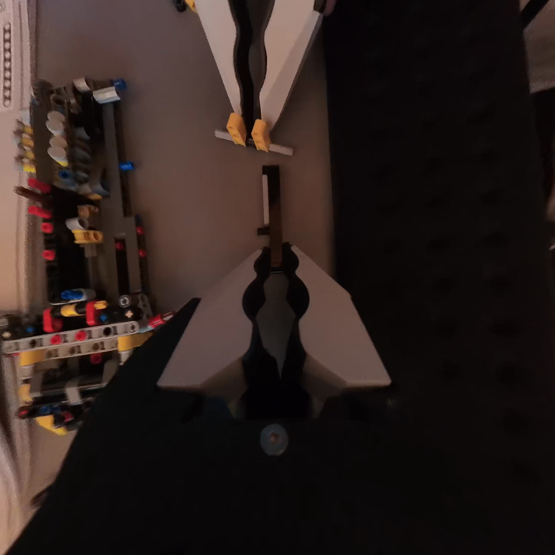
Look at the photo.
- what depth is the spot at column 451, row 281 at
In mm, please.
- Approximately 116 millimeters.
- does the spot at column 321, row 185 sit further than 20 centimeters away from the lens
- no
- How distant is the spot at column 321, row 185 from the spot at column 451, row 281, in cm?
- They're about 9.3 centimeters apart.
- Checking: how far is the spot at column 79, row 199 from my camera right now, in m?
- Close to 0.155 meters.
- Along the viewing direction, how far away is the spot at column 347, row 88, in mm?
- Around 136 millimeters.
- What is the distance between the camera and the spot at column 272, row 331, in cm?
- Its depth is about 15.0 centimeters.
